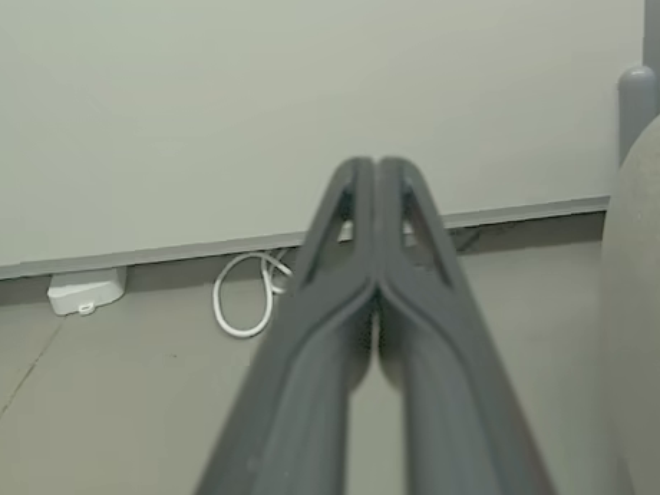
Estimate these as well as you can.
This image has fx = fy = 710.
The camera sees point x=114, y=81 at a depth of 0.773 metres.
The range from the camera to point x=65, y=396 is 0.852 metres.
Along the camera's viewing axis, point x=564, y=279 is 0.831 metres out.
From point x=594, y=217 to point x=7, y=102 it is 0.726 metres.
